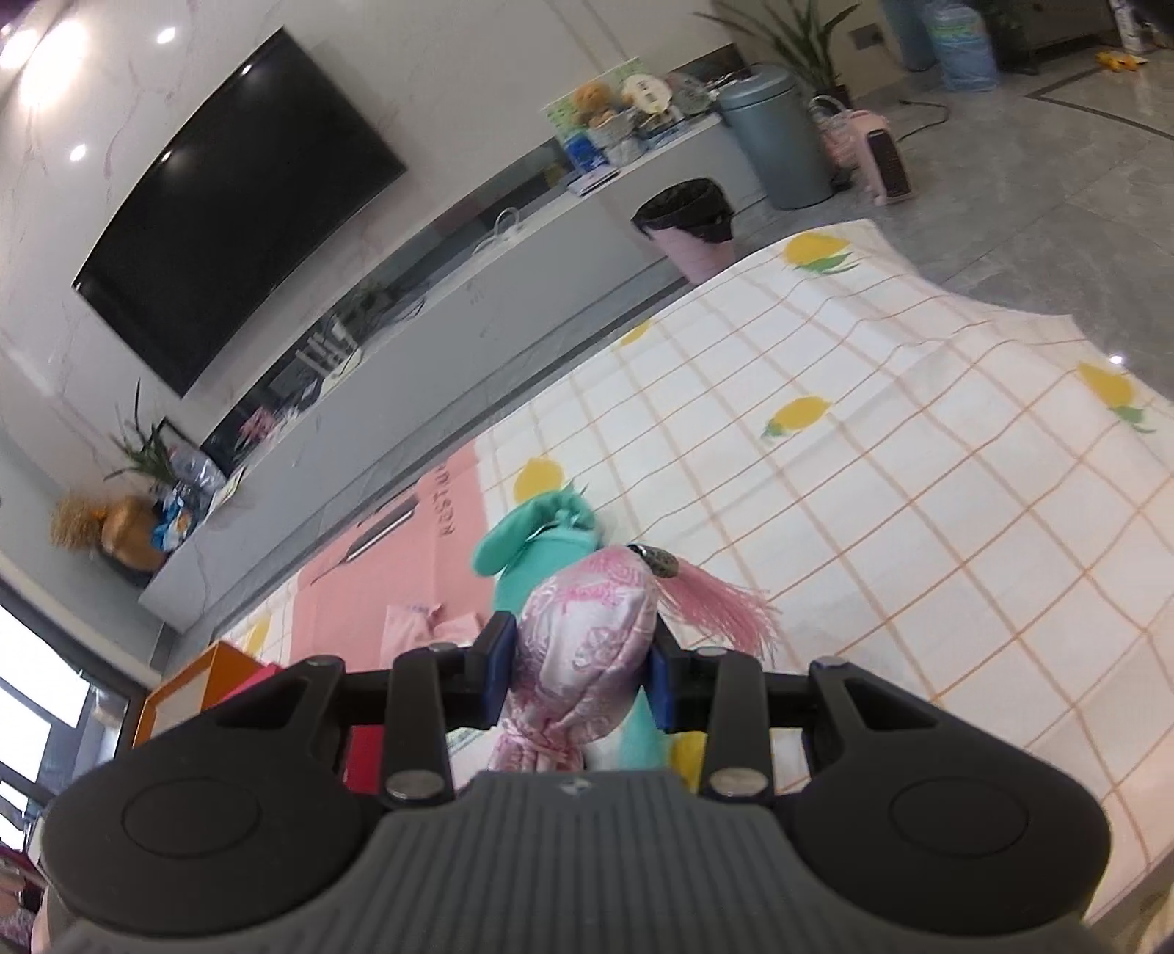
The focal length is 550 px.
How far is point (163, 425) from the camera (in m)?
1.781
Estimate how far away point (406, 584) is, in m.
0.487
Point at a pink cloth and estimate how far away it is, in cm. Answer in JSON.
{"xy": [585, 627], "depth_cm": 12.4}
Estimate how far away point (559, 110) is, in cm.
145.8
